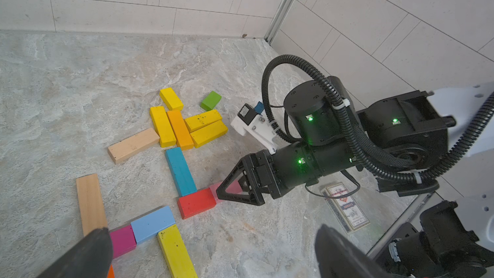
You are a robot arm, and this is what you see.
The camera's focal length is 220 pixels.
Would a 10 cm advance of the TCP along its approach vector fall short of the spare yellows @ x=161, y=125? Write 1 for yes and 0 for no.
1
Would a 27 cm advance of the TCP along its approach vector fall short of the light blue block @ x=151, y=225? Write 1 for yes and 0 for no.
0
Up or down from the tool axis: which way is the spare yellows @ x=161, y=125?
In the gripper's own frame, the vertical direction toward the spare yellows @ x=161, y=125 is down.
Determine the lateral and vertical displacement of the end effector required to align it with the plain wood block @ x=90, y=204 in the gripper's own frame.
You'd move 17.5 cm left and 16.4 cm down.
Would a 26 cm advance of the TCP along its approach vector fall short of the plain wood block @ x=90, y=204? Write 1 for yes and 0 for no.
0
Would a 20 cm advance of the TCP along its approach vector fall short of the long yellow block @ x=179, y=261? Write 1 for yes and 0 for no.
0
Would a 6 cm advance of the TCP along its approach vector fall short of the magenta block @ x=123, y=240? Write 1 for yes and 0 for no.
1
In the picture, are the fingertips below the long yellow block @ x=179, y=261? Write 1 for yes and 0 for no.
0.
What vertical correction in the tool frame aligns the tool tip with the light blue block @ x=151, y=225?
It's 19.5 cm down in the gripper's frame.
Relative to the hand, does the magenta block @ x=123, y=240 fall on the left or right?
It's left for the magenta block @ x=123, y=240.
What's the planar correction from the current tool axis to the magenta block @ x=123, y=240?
It's 12.3 cm left and 19.3 cm down in the gripper's frame.
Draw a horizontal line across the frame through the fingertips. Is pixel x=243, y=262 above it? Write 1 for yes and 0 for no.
0.
